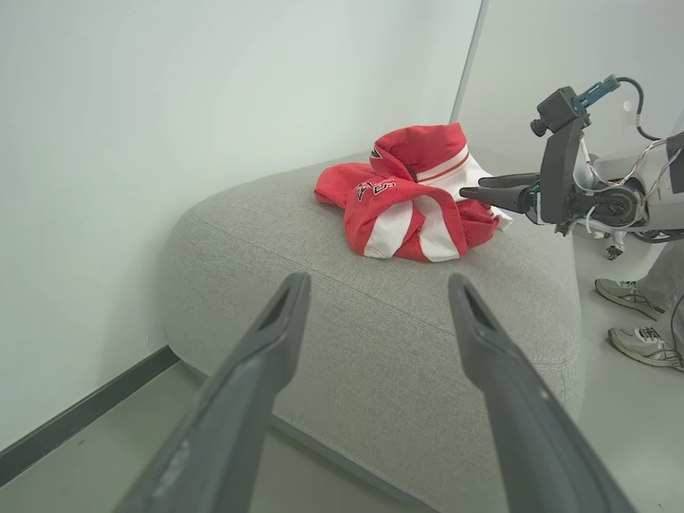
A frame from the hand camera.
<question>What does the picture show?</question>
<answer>A robot gripper reaches toward a crumpled red and white garment on a grey cushioned seat.</answer>
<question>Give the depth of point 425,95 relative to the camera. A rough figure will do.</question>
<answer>111cm</answer>
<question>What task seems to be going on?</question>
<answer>Handling a garment, perhaps to fold or pick it up</answer>
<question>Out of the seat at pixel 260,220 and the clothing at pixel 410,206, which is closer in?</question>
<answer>the clothing</answer>
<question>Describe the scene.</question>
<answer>A crumpled red and white garment lies on a rounded grey upholstered seat beside a pale wall. A robot arm with a dark gripper reaches toward it from the right, while another gripper's two fingers show in the foreground. At the right edge, a person's grey shoes are visible on the smooth floor.</answer>
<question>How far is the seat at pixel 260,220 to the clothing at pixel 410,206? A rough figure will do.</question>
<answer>19cm</answer>
